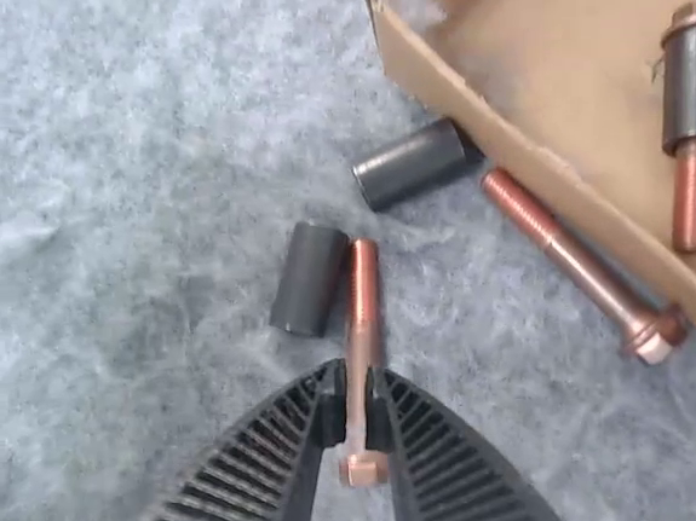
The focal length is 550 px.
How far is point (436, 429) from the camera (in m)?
0.105
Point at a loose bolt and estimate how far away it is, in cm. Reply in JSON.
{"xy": [580, 268], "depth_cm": 16.6}
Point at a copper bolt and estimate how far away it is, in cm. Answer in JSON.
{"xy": [362, 304], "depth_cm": 17.8}
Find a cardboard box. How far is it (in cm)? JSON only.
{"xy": [546, 157], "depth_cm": 15.0}
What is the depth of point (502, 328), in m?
0.175
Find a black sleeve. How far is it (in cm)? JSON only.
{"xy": [309, 278], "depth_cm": 17.8}
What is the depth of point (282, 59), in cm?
20.3
